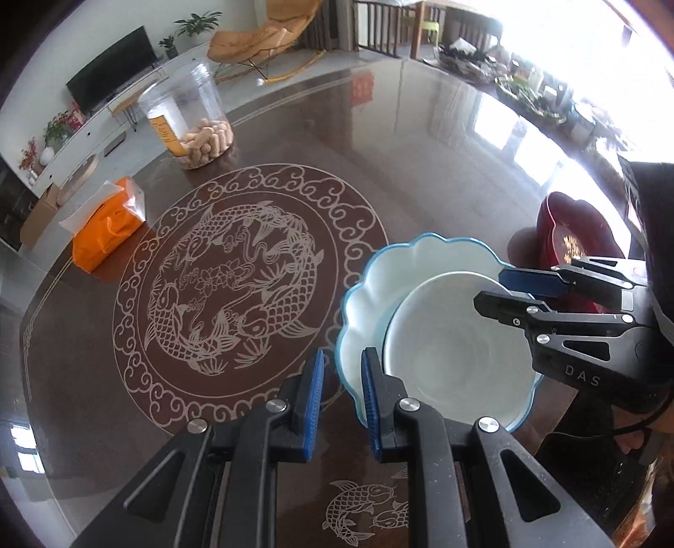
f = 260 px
(1) Depth estimate for the spot at (370, 102), please. Answer in a sentence.
Solution: The camera sees the spot at (370, 102) at a depth of 374 mm.
(2) Estimate the distance from the camera to the spot at (397, 182). Tell me briefly.
Solution: The camera depth at the spot at (397, 182) is 295 mm.
(3) What's the distance to the spot at (442, 252) from the camera position? Answer in a sentence.
Solution: In this image, the depth of the spot at (442, 252) is roughly 207 mm.
